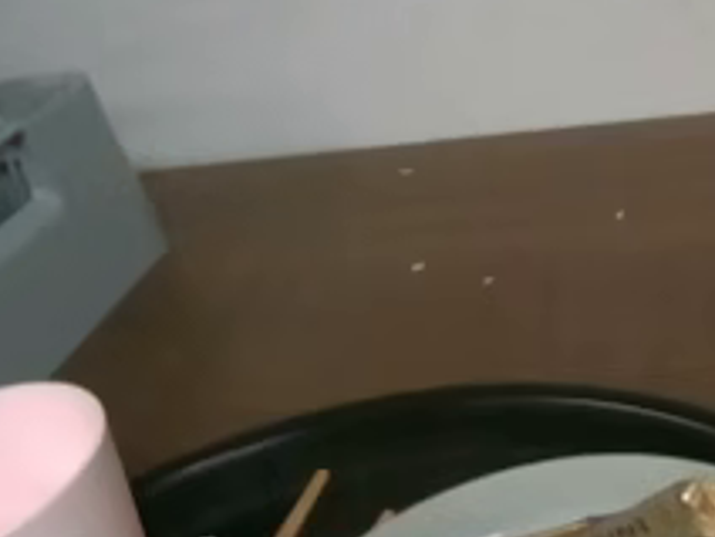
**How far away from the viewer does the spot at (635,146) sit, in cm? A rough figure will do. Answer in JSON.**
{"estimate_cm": 59}

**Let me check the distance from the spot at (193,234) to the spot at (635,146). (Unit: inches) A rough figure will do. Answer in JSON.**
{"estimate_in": 10}

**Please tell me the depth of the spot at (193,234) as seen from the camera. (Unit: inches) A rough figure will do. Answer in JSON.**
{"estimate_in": 26}

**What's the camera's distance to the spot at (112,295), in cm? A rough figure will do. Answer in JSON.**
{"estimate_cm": 60}

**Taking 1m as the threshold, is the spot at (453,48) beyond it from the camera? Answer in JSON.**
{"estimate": false}

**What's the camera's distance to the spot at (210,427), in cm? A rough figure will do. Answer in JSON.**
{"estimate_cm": 48}

